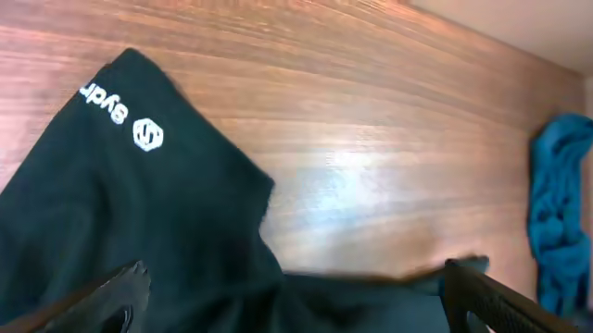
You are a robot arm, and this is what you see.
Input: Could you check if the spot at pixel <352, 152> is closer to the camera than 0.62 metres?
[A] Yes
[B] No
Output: [A] Yes
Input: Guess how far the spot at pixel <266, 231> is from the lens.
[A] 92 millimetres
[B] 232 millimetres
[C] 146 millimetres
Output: [B] 232 millimetres
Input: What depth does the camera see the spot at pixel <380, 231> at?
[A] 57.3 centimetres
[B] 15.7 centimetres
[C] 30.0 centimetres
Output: [C] 30.0 centimetres
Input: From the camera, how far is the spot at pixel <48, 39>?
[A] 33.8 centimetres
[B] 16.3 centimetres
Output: [B] 16.3 centimetres
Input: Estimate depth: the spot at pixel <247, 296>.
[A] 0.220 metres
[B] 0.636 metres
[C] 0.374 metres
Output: [A] 0.220 metres
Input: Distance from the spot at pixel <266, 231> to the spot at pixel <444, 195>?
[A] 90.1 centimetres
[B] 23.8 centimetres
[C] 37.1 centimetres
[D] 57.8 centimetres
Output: [B] 23.8 centimetres
